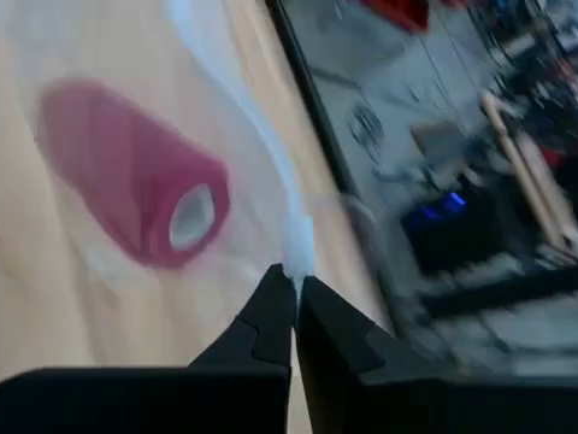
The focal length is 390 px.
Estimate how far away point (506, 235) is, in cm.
218.0
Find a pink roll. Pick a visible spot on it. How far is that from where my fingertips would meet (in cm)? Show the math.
Where the fingertips would meet: pixel (295, 285), depth: about 10.9 cm
Pink roll: pixel (149, 182), depth: about 33.5 cm
Ahead = object depth - fingertip depth = 33.5 - 10.9 = 22.6 cm
Right of the fingertips: about -10.3 cm
Down from the fingertips: about -5.0 cm
Distance = sqrt(ahead^2 + right^2 + down^2) = sqrt(22.6^2 + (-10.3)^2 + (-5.0)^2) = 25.3 cm
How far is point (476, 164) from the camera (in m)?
2.41
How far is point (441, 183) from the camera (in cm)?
290.1
